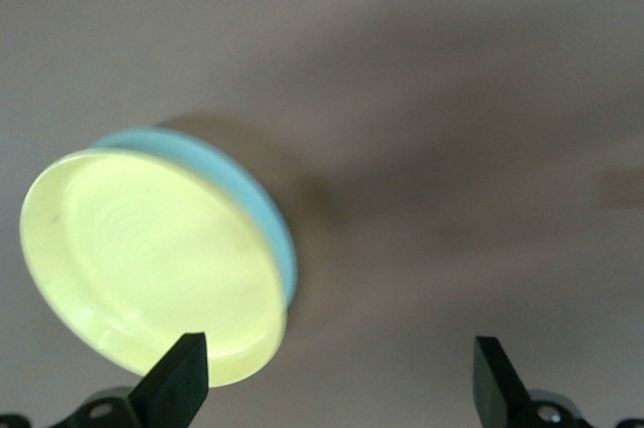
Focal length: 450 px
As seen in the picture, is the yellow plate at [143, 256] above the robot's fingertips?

Yes.

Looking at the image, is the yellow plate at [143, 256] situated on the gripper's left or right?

The answer is left.

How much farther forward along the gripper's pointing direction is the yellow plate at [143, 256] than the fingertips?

About 15.5 centimeters, forward only.

